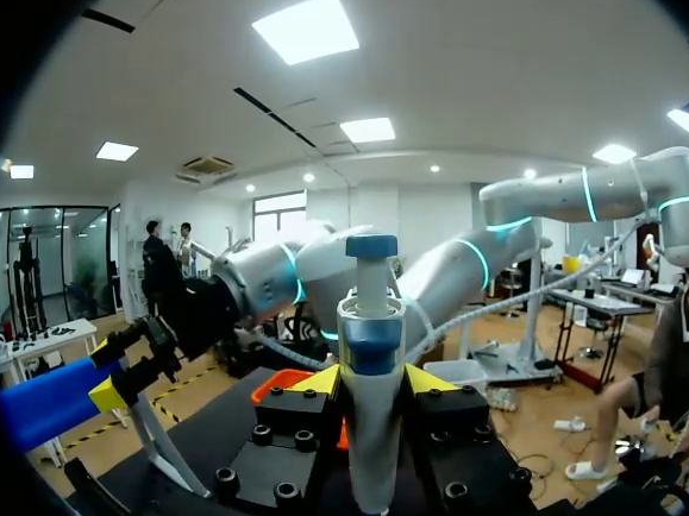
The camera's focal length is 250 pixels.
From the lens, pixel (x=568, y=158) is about 2.59 m away.
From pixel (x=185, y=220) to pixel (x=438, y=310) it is 5.42 m.
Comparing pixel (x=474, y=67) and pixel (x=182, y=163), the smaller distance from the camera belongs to pixel (x=474, y=67).
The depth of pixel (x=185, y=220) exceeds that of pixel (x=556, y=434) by 3.57 m.
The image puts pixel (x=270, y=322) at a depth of 2.63 m.
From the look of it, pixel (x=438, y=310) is 0.29 m from the camera.
